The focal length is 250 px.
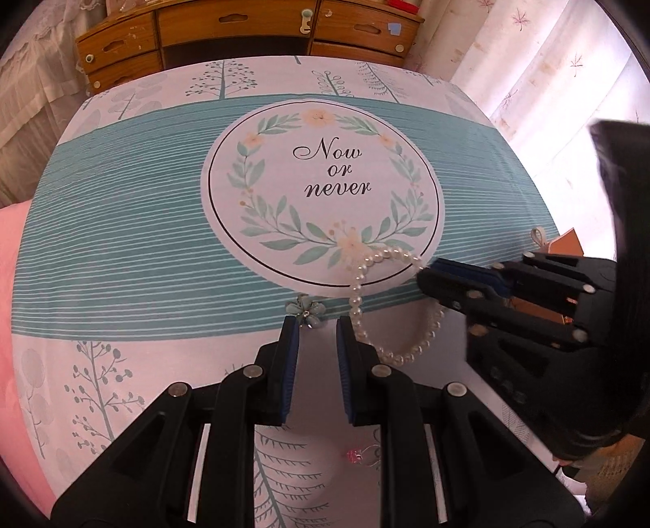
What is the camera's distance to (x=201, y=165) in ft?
0.570

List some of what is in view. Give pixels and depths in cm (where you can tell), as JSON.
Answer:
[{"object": "white pearl bracelet", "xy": [358, 300]}, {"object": "wooden dresser", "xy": [243, 24]}, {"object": "small teal flower brooch", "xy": [305, 309], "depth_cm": 14.4}, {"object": "pink-stone ring", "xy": [361, 452]}]

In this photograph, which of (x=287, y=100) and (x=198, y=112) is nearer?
(x=198, y=112)

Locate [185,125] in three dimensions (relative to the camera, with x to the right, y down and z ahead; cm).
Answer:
(-12.7, -12.3, 18.9)

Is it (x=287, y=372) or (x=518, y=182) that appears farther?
(x=518, y=182)

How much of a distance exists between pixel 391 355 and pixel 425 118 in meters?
0.274

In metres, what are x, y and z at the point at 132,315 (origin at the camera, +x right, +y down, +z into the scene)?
(-0.118, 0.038, 0.123)

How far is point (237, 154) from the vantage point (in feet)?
0.601

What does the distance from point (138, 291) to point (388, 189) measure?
0.656ft

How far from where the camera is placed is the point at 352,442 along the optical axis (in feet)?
0.382

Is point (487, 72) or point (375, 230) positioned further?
point (487, 72)

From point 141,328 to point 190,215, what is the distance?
84 mm

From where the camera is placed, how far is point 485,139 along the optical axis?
0.276 meters

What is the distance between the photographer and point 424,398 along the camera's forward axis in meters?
0.066

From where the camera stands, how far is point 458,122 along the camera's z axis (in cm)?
27.5

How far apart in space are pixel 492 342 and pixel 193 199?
0.636 feet

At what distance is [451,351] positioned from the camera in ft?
0.487

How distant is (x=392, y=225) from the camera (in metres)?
0.180
